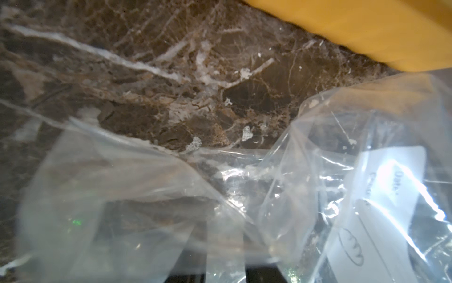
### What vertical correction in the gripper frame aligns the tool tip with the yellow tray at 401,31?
99 mm up

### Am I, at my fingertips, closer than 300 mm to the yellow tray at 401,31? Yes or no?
yes

